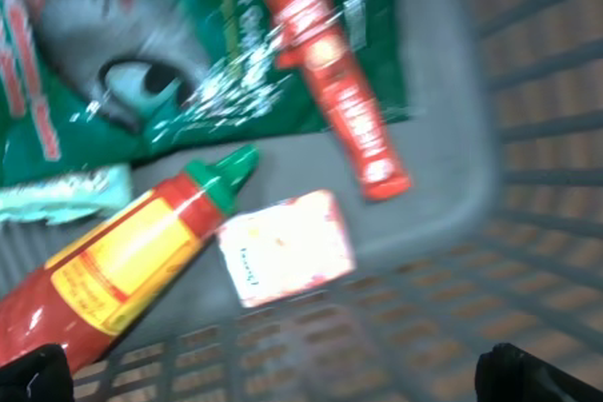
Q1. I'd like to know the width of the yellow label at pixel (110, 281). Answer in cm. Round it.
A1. 4 cm or so.

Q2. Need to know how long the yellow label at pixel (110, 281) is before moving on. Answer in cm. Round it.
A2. Looks like 7 cm.

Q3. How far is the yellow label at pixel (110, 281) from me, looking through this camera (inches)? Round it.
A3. Looks like 9 in.

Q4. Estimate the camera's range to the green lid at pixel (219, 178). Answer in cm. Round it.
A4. About 25 cm.

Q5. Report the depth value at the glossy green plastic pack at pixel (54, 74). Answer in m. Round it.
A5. It's roughly 0.22 m from the lens.

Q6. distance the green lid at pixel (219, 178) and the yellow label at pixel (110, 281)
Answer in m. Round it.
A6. 0.08 m or so.

